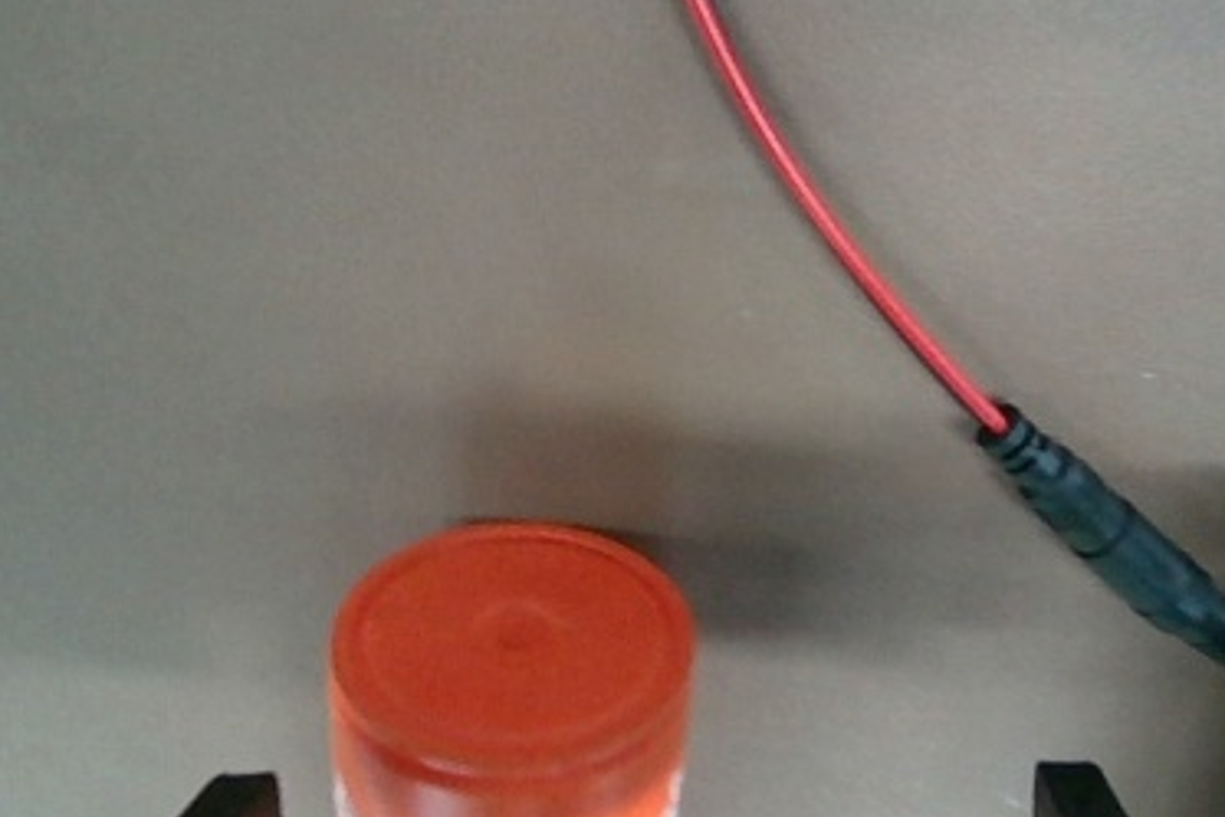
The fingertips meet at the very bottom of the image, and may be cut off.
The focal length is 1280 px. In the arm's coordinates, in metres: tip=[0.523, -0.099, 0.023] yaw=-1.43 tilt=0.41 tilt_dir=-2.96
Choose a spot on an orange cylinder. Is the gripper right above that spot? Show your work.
Orange cylinder: pixel (513, 661)
Going straight down, the gripper lands at: (666, 796)
Offset right in the picture ~ -0.018 m
Offset up in the picture ~ 0.020 m
Picture right, in the arm's axes = (cos(yaw), sin(yaw)) = (cos(-1.43), sin(-1.43)) = (0.140, -0.990)
Picture up, in the arm's axes = (-sin(yaw), cos(yaw)) = (0.990, 0.140)
Move = offset right * picture right + offset up * picture up = -0.018 * (0.140, -0.990) + 0.020 * (0.990, 0.140) = (0.017, 0.021) m
New position = tip + move = (0.523, -0.099) + (0.017, 0.021) = (0.540, -0.078) m
Distance to move = sqrt(0.017**2 + 0.021**2) = 0.027 m
Lined up (within 0.02 m)? 0.027 >= 0.02, so no
